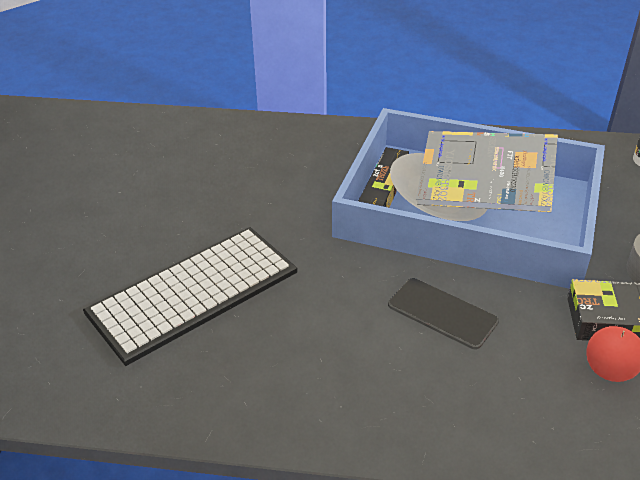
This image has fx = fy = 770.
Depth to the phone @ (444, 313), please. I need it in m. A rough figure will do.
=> Roughly 1.1m.
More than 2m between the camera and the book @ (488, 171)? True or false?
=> False
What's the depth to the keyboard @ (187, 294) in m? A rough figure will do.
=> Roughly 1.2m.
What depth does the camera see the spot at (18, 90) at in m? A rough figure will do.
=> Approximately 3.2m.
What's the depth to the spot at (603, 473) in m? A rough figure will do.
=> Looks like 0.9m.
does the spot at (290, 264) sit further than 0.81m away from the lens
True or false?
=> True
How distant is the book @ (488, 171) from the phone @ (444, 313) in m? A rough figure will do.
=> That's roughly 0.3m.
